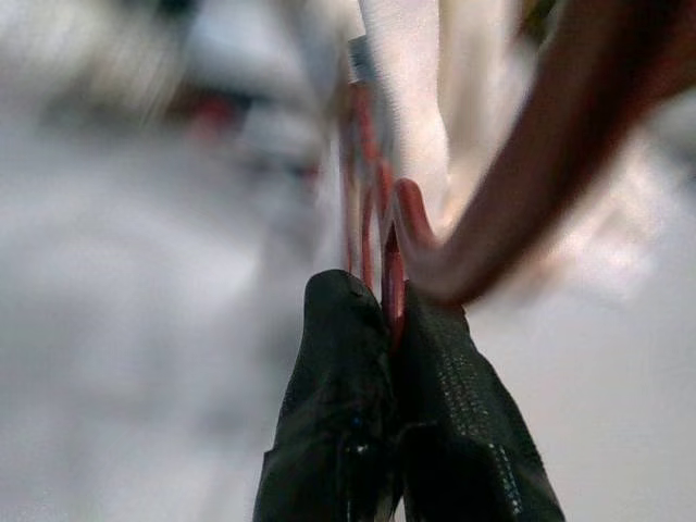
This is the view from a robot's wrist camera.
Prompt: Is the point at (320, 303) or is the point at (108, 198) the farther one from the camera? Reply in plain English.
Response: The point at (108, 198) is the farther one.

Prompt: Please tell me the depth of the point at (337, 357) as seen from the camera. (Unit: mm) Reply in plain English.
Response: It's 64 mm away.

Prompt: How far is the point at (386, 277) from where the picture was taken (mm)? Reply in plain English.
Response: Looks like 90 mm.

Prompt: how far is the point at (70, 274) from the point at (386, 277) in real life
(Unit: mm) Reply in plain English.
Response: Around 149 mm, point to point.

